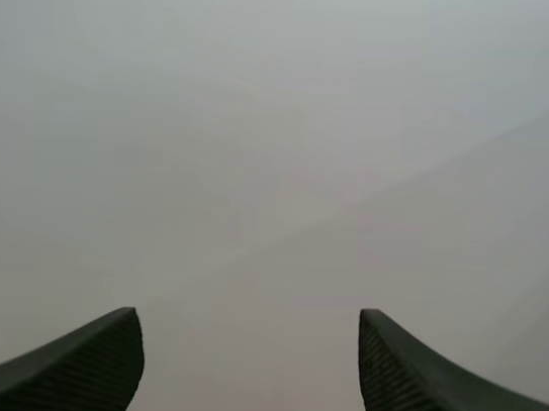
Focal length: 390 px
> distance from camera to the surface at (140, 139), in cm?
About 35.3 cm.
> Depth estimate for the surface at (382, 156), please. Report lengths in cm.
About 34.6 cm.
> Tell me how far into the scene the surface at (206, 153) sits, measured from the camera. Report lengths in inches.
About 13.9 in.
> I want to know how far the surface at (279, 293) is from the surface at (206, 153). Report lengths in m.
About 0.159 m.
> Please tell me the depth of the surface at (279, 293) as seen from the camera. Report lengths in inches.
About 15.9 in.
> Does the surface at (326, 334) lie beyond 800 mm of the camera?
No.
